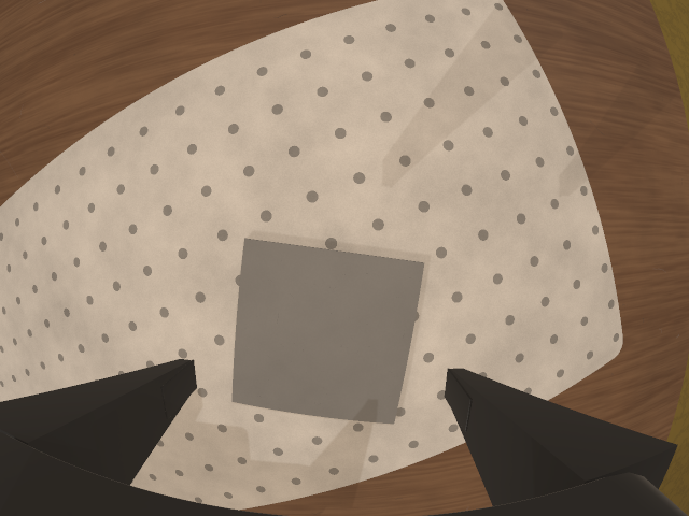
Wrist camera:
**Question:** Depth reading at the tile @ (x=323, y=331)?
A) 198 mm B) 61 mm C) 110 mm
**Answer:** A)

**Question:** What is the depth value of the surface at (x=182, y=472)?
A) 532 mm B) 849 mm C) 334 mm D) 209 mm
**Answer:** D)

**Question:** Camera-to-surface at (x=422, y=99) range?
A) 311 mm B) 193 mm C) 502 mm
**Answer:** B)

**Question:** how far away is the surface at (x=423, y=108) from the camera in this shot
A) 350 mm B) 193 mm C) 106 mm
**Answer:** B)

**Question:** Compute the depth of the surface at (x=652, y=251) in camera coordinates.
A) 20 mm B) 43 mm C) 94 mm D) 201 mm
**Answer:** D)

